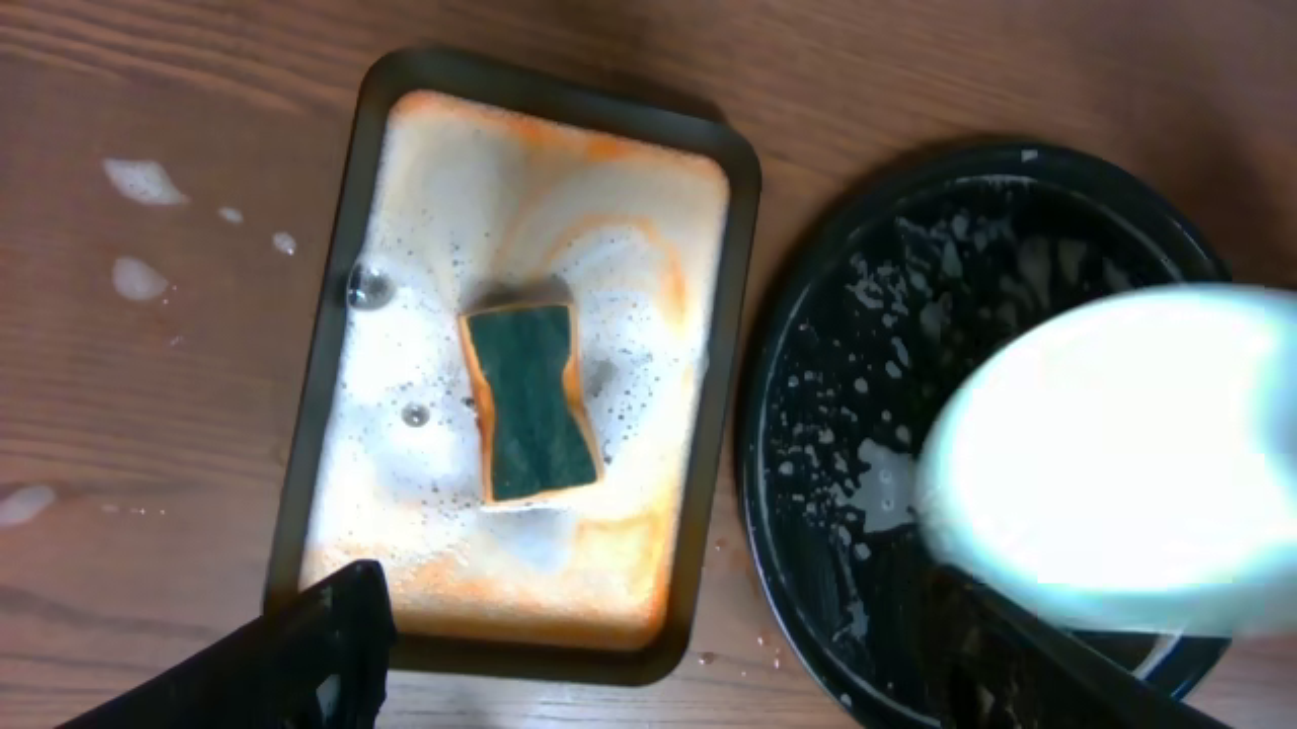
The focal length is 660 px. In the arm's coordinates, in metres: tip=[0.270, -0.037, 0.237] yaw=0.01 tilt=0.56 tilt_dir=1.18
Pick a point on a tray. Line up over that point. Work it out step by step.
Tray: pixel (811, 487)
Spot straight below the gripper: (540, 461)
Offset right in the image: about 0.150 m
Offset up in the image: about -0.017 m
Image right, in the arm's axes = (cos(yaw), sin(yaw)) = (cos(0.01), sin(0.01)) = (1.000, 0.010)
Image up, in the arm's axes = (-sin(yaw), cos(yaw)) = (-0.010, 1.000)
Move = offset right * image right + offset up * image up = 0.150 * (1.000, 0.010) + (-0.017) * (-0.010, 1.000) = (0.150, -0.016) m
Target = tip + move = (0.270, -0.037) + (0.150, -0.016) = (0.420, -0.053) m
Distance to move = sqrt(0.150^2 + (-0.016)^2) = 0.151 m
Lined up before the move (within 0.02 m)? 0.151 >= 0.02, so no
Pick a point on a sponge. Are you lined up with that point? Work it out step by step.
Sponge: pixel (531, 395)
Spot straight below the gripper: (540, 461)
Offset right in the image: about -0.004 m
Offset up in the image: about 0.031 m
Image right, in the arm's axes = (cos(yaw), sin(yaw)) = (cos(0.01), sin(0.01)) = (1.000, 0.010)
Image up, in the arm's axes = (-sin(yaw), cos(yaw)) = (-0.010, 1.000)
Move = offset right * image right + offset up * image up = -0.004 * (1.000, 0.010) + 0.031 * (-0.010, 1.000) = (-0.004, 0.031) m
Target = tip + move = (0.270, -0.037) + (-0.004, 0.031) = (0.266, -0.006) m
Distance to move = sqrt((-0.004)^2 + 0.031^2) = 0.031 m
Lined up (within 0.02 m)? 0.031 >= 0.02, so no
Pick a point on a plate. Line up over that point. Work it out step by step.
Plate: pixel (1135, 446)
Spot straight below the gripper: (540, 461)
Offset right in the image: about 0.294 m
Offset up in the image: about 0.008 m
Image right, in the arm's axes = (cos(yaw), sin(yaw)) = (cos(0.01), sin(0.01)) = (1.000, 0.010)
Image up, in the arm's axes = (-sin(yaw), cos(yaw)) = (-0.010, 1.000)
Move = offset right * image right + offset up * image up = 0.294 * (1.000, 0.010) + 0.008 * (-0.010, 1.000) = (0.294, 0.011) m
Target = tip + move = (0.270, -0.037) + (0.294, 0.011) = (0.564, -0.026) m
Distance to move = sqrt(0.294^2 + 0.011^2) = 0.294 m
Lined up before the move (within 0.02 m)? 0.294 >= 0.02, so no
